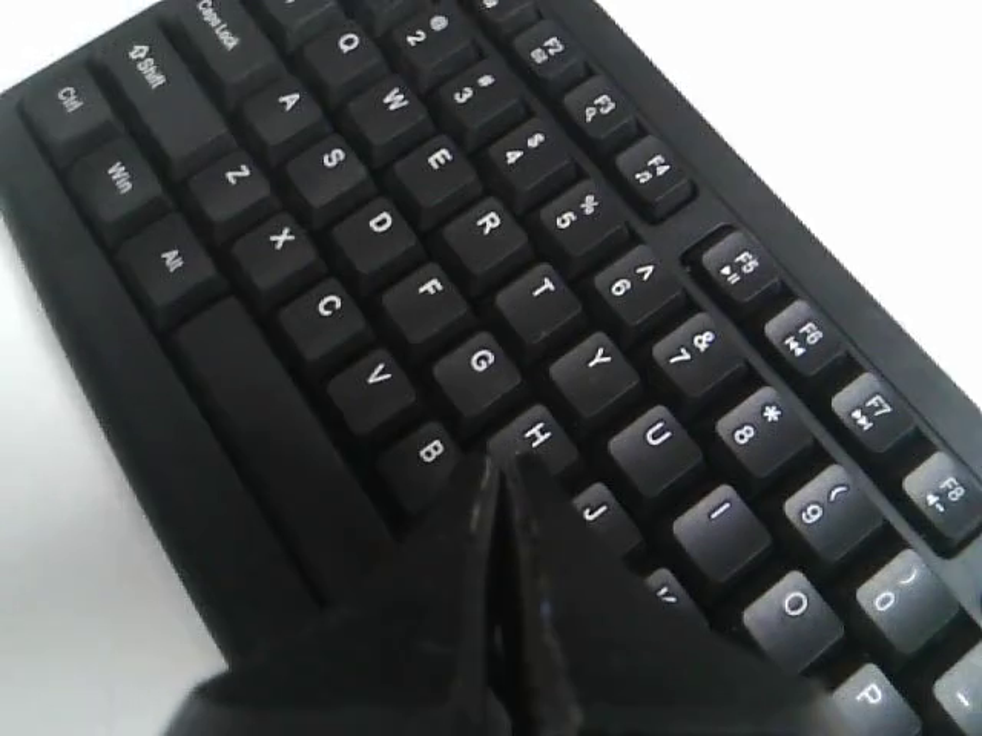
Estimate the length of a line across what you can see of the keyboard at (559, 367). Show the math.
Actual size ≈ 17.8 cm
Edges: (74, 367), (936, 367)
Apparent size = 936 − 74 = 862 px
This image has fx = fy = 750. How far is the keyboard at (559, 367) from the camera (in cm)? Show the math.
Depth = focal length × actual size ÷ apparent size = 750 × 17.8 ÷ 862 = 15.5 cm
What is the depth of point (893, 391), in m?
0.15
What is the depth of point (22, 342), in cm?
17.2
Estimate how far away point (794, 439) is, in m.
0.14
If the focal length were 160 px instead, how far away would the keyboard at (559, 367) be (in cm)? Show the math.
Depth = focal length × actual size ÷ apparent size = 160 × 17.8 ÷ 862 = 3.3 cm
